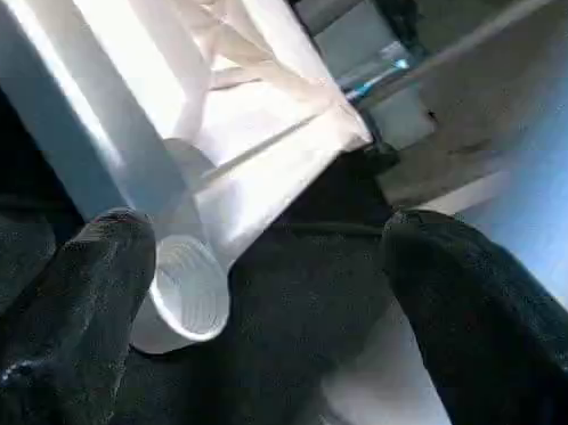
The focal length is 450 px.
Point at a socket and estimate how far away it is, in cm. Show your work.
Position in the image: (186, 307)
Edge pixels: (171, 350), (204, 245)
Span in the image = √((204 - 171)² + (350 - 245)²) = 110 px
Physical span ≈ 5.8 cm
Distance from the camera = focal length × physical span / span in the image = 450 × 5.8 / 110 = 23.7 cm
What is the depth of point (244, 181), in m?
0.339
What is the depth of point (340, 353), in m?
0.377
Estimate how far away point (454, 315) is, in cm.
7.6
